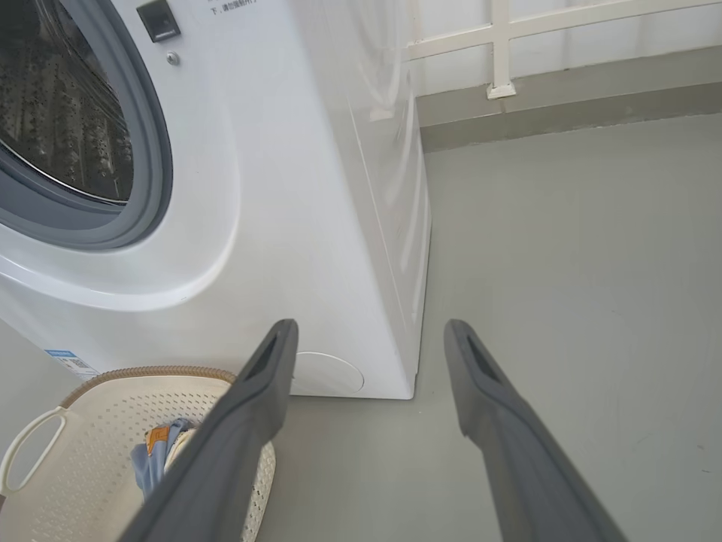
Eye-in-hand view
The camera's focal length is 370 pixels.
Guess how far the surface at (46, 165) is from the lens. (Unit: cm) Tell me briefly.
Somewhere near 44.4 cm.
what depth is the pale wall near (630, 29) at
(Unit: cm) Tell me briefly.
Looks like 91.0 cm.
Estimate the camera's range to the surface at (28, 302). (Unit: cm) Tell me briefly.
About 46.1 cm from the camera.
